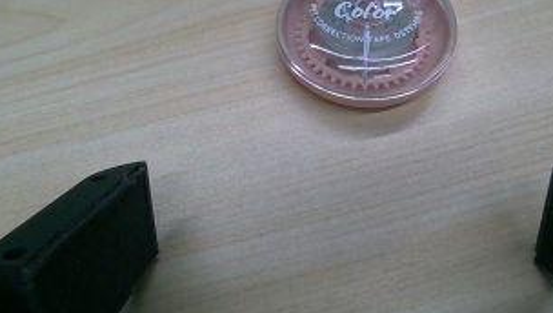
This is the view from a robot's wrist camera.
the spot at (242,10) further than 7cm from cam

yes

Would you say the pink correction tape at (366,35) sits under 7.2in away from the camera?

yes

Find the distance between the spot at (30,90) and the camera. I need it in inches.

5.0in

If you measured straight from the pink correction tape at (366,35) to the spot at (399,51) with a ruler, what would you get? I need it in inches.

0.4in

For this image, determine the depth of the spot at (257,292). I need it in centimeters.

9.3cm

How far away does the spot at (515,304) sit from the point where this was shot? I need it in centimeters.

8.6cm

